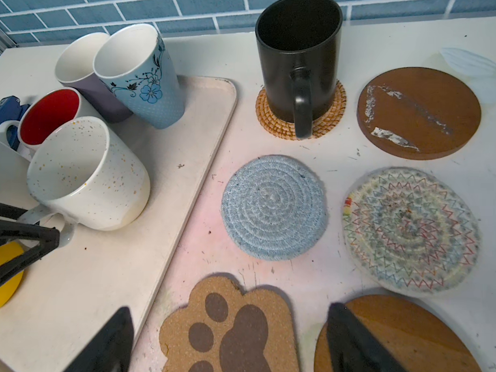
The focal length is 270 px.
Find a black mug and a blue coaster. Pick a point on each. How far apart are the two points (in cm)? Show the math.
Black mug: at (299, 24), depth ≈ 29.8 cm
Blue coaster: at (275, 214), depth ≈ 27.7 cm
Difference across the image ≈ 19.1 cm
Depth difference = 29.8 − 27.7 = 2.1 cm
Total distance = √(difference across the image² + depth difference²) = √(19.1² + 2.1²) = 19.2 cm
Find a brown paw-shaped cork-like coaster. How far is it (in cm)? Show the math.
Location: (226, 339)
Edges: (159, 335), (293, 335)
Size in the image = 293 − 159 = 134 px
Physical size ≈ 12.0 cm
Depth = focal length × physical size ÷ size in the image = 270 × 12.0 ÷ 134 = 24.2 cm
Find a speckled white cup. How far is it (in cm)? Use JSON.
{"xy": [102, 198], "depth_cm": 25.9}
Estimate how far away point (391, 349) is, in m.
0.202
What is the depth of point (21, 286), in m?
0.318
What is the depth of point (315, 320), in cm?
23.3
